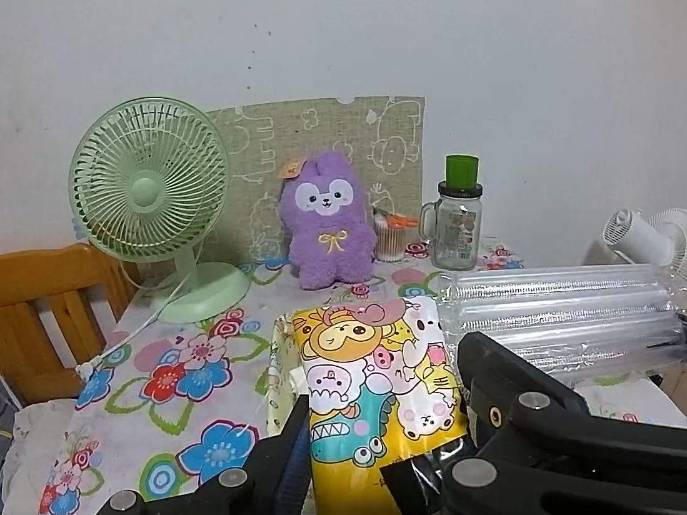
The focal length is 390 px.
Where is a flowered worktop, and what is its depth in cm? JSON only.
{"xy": [187, 370], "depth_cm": 41.8}
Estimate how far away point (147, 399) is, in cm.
37.2
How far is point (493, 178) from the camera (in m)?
0.721
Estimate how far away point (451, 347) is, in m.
0.122
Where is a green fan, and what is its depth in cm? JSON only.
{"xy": [149, 195], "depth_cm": 36.4}
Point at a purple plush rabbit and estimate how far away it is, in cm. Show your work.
Pixel: (327, 220)
Endpoints: (284, 228), (370, 211)
Apparent span = sqrt((370 - 284)**2 + (228 - 211)**2) = 88 px
True span ~ 13.9 cm
Distance = focal length * true span / apparent span = 390 * 13.9 / 88 = 61.6 cm
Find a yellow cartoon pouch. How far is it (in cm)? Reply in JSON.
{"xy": [374, 401], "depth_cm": 10.4}
